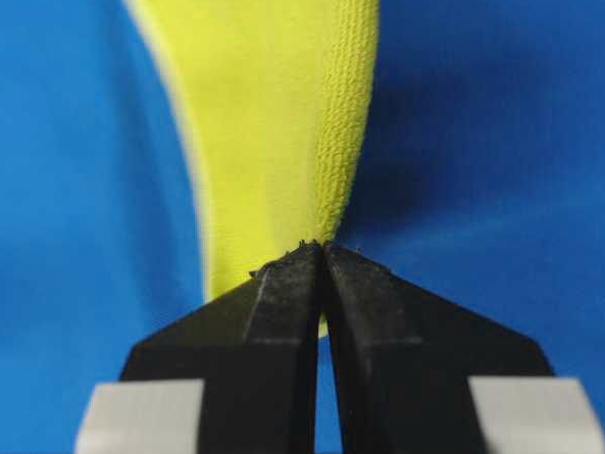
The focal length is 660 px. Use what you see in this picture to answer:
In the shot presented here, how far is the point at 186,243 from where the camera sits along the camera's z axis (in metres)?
0.298

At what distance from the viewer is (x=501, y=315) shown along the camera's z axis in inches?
10.96

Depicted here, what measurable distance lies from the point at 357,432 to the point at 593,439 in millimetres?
45

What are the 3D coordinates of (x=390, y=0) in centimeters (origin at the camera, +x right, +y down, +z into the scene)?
(4.0, -10.2, 30.0)

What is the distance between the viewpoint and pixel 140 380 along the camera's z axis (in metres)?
0.078

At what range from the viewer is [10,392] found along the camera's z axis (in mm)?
295

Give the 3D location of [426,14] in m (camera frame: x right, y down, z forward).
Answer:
(0.056, -0.095, 0.297)

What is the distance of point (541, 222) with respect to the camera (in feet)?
0.921

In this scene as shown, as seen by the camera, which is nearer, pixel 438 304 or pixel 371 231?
pixel 438 304

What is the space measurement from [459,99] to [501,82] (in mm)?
19

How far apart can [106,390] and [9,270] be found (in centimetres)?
25.2

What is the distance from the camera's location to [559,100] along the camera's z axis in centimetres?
28.6

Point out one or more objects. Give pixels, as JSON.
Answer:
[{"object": "towel", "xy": [276, 111]}]

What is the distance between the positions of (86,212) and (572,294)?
8.54 inches

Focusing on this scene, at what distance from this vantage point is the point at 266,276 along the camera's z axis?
0.401 ft

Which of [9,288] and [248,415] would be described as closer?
[248,415]

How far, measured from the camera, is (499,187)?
0.284m
